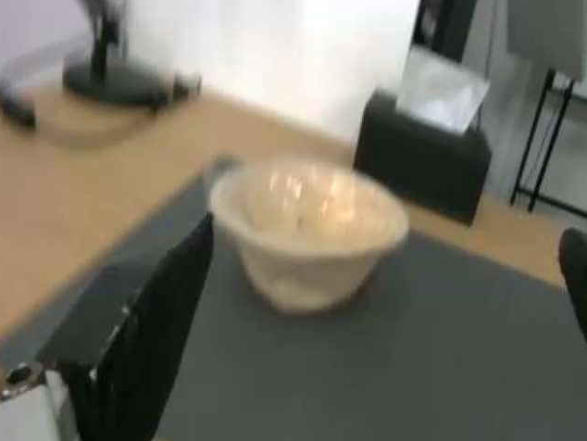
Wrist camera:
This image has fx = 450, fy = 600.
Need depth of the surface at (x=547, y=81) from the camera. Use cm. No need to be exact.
245 cm.

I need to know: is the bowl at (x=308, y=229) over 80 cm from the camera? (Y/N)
N.

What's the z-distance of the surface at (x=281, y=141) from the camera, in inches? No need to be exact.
31 in.

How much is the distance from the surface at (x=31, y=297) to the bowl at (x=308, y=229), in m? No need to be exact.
0.25 m.

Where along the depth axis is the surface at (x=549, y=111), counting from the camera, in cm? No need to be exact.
258 cm.

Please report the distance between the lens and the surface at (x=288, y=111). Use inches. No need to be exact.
35 in.

